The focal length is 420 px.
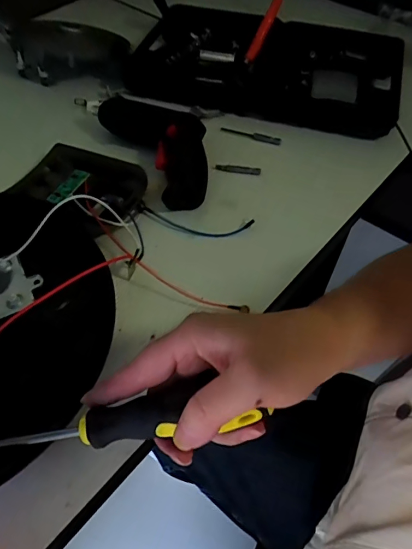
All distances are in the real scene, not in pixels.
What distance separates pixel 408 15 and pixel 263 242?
453 mm

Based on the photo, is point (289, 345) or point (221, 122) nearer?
point (289, 345)

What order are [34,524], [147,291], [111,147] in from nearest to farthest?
[34,524], [147,291], [111,147]

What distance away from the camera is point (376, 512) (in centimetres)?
24.7

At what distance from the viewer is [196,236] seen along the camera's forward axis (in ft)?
1.314

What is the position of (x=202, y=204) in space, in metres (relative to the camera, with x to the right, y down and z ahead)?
(-0.004, -0.070, 0.422)

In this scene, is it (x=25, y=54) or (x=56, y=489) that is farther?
(x=25, y=54)

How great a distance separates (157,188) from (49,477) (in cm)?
27.3

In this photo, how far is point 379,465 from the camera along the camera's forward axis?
0.864 feet

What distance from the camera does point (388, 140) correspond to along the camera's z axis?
48.1cm

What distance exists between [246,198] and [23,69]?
36.1 centimetres

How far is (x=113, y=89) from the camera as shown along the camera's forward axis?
1.758ft

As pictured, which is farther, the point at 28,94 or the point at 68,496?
the point at 28,94

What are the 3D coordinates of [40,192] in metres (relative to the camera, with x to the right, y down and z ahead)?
(-0.170, -0.084, 0.435)

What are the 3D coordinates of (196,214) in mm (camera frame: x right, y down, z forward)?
(-9, -58, 417)

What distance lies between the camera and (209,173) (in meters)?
0.453

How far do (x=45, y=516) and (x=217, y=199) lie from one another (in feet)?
1.011

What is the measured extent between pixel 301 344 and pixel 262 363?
0.027 m

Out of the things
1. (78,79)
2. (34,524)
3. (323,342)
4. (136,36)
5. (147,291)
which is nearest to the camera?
(323,342)

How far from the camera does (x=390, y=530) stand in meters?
0.227

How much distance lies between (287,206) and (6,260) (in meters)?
0.268

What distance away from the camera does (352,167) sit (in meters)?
0.467

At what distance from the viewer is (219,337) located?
0.672 feet
